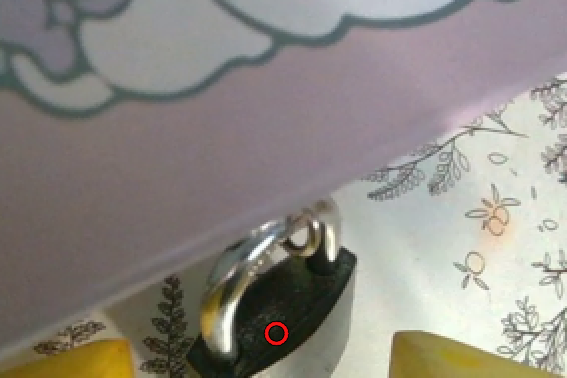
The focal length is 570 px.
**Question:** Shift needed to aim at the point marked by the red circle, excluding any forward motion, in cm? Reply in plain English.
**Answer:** Slide 0.2 cm right and 0.3 cm up.

